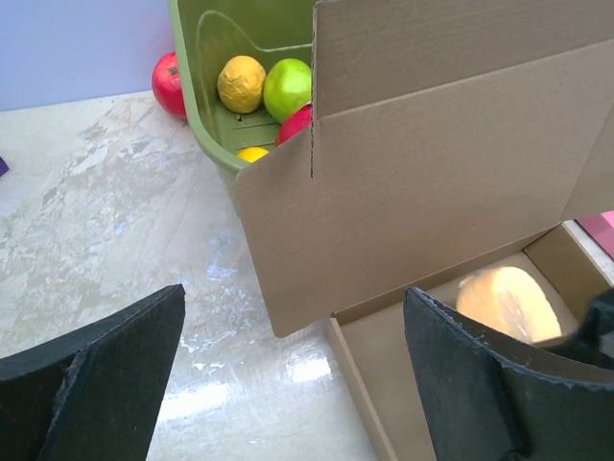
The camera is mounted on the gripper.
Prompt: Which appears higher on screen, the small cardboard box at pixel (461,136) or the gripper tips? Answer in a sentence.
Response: The small cardboard box at pixel (461,136) is higher in the picture.

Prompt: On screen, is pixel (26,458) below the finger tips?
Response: Yes.

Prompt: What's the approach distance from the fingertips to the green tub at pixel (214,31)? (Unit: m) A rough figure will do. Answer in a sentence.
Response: Projected onto the approach axis, the distance from the fingertips to the green tub at pixel (214,31) comes to 0.35 m.

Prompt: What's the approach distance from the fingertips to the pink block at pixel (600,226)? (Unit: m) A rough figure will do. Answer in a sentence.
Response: Projected onto the approach axis, the distance from the fingertips to the pink block at pixel (600,226) comes to 0.21 m.

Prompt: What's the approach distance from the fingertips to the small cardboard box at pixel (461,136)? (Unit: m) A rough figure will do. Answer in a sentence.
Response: Projected onto the approach axis, the distance from the fingertips to the small cardboard box at pixel (461,136) comes to 0.13 m.

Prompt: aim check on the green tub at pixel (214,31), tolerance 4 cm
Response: No.

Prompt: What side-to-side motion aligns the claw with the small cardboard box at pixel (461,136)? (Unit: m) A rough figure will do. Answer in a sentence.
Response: The side-to-side move that centers the gripper on the small cardboard box at pixel (461,136) is 0.11 m right.

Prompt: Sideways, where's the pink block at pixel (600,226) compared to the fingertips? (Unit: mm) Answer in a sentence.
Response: The lateral offset of the pink block at pixel (600,226) from the gripper fingertips is 342 mm right.

